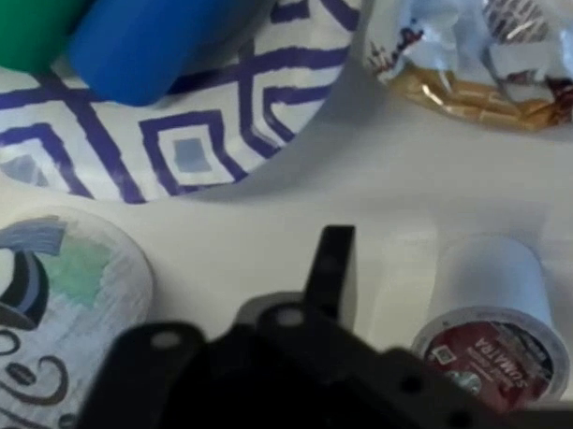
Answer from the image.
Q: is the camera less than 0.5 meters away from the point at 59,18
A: yes
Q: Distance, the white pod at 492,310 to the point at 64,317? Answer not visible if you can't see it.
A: Approximately 0.132 meters.
